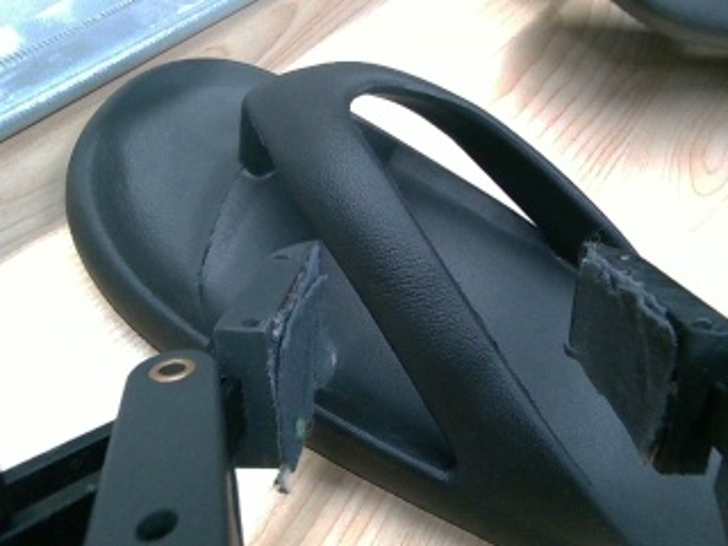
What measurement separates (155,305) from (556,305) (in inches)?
5.08

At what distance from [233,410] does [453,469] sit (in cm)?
8.0

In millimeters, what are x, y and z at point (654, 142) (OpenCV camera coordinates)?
(157, -71, 255)

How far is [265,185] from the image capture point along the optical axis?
17.8cm

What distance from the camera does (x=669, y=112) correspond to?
26.9 cm

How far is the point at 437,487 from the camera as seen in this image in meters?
0.133

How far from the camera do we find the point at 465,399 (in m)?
0.124

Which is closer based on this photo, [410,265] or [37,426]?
[410,265]

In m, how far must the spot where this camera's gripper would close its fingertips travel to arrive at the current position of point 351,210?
0.036

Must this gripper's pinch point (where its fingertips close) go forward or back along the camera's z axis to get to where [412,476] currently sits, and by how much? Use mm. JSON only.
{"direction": "forward", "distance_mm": 21}

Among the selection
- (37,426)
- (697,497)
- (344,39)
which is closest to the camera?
(697,497)

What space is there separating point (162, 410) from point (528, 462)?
0.313ft

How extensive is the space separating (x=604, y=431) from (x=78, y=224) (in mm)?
171

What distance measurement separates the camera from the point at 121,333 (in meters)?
0.162

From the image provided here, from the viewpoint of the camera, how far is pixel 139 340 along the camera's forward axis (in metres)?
0.162

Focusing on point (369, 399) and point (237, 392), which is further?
point (369, 399)

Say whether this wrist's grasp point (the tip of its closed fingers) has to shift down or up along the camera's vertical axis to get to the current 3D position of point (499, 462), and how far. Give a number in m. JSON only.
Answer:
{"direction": "down", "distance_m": 0.042}

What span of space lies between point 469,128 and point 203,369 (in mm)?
124

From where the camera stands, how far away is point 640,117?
0.860 feet

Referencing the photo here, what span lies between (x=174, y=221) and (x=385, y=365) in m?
0.087

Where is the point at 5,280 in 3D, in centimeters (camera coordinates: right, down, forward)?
(-11.3, 0.3, 16.4)

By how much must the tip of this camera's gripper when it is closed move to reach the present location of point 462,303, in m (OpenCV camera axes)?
(0.007, 0.000, 0.013)

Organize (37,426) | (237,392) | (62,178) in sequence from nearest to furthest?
(237,392), (37,426), (62,178)

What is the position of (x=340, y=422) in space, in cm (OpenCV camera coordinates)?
(-0.6, 4.0, 13.4)

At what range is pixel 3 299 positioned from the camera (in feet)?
0.529

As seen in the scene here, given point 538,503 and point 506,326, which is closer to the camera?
point 538,503

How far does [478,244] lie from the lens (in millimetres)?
175
